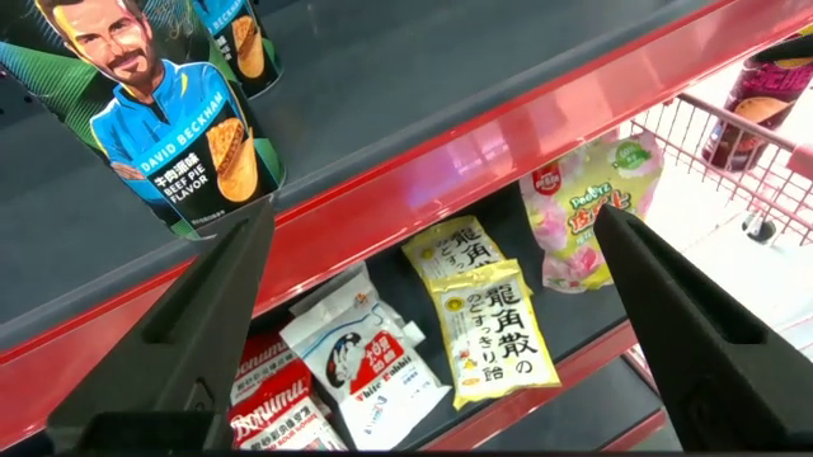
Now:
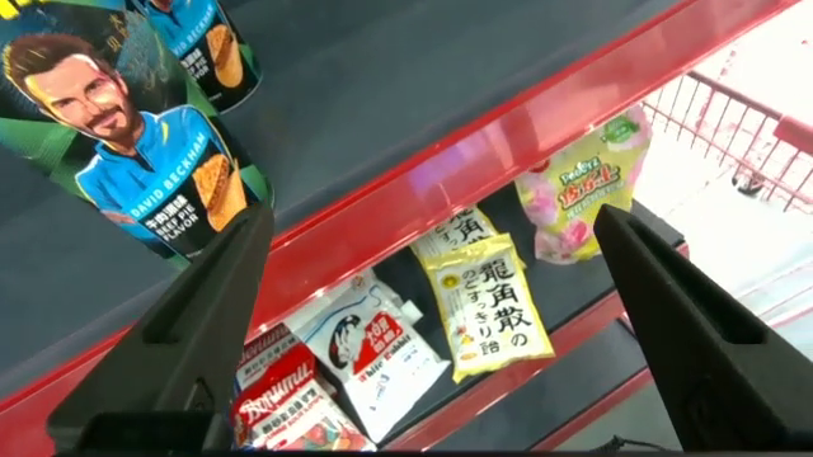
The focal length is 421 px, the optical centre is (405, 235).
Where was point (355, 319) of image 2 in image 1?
[355, 337]
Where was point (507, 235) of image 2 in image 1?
[514, 261]
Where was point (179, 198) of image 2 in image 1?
[191, 156]
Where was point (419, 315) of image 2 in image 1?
[422, 337]
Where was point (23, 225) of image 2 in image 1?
[32, 200]
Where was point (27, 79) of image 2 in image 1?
[55, 9]
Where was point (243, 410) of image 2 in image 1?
[233, 426]
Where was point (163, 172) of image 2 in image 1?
[178, 125]
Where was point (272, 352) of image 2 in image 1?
[268, 368]
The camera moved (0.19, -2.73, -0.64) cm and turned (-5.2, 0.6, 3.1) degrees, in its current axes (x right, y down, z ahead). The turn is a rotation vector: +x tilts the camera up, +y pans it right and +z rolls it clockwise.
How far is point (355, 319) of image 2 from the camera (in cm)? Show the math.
In image 1: (355, 337)
Lens distortion: small
Corrected for the turn = (355, 337) rotated by (5.2, -0.6, -3.1) degrees = (356, 300)
Shift in y = 300 - 319 = -19 px
Pixels from centre = 300 - 235 = 65 px
Depth = (focal length * move down - pixels from centre * move ahead) / shift = (421 * (-2.73) - 65 * (-0.64)) / (-19) = (-1149.33 - (-41.6)) / (-19) = -1107.73 / (-19) = 58.3 cm
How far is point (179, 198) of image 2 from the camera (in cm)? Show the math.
In image 1: (191, 156)
Lens distortion: small
Corrected for the turn = (191, 156) rotated by (5.2, -0.6, -3.1) degrees = (176, 127)
Shift in y = 127 - 198 = -71 px
Pixels from centre = 127 - 235 = -108 px
Depth = (focal length * move down - pixels from centre * move ahead) / shift = (421 * (-2.73) - (-108) * (-0.64)) / (-71) = (-1149.33 - 69.12) / (-71) = -1218.45 / (-71) = 17.2 cm
